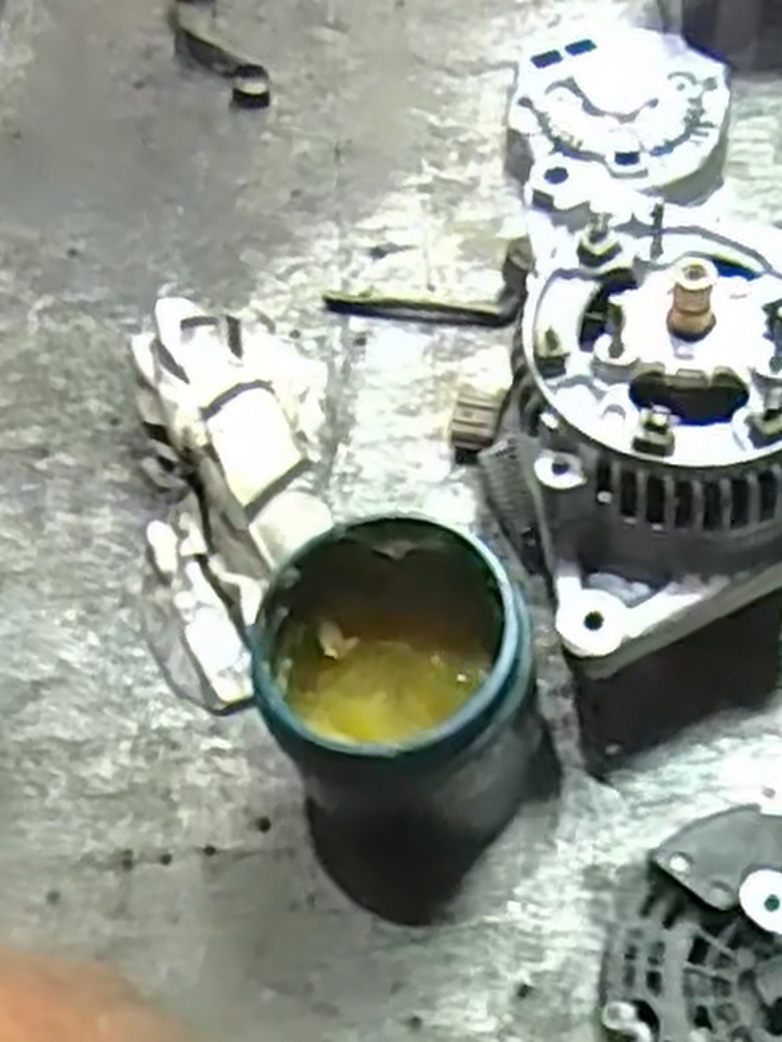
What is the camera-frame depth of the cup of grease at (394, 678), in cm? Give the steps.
Edge pixels: (400, 513), (400, 828)
Real size across the line of sight: about 11.0 cm
Size in pixels = 828 - 513 = 315 px
Focal length: about 1220 px
Distance = focal length * real size / size in pixels = 1220 * 11.0 / 315 = 42.6 cm
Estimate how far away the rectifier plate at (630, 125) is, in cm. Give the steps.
Edge pixels: (505, 118), (730, 116)
Real size across the line of sight: about 11.7 cm
Size in pixels = sqrt((730 - 505)^2 + (118 - 116)^2) = 225 px
Distance = focal length * real size / size in pixels = 1220 * 11.7 / 225 = 63.4 cm
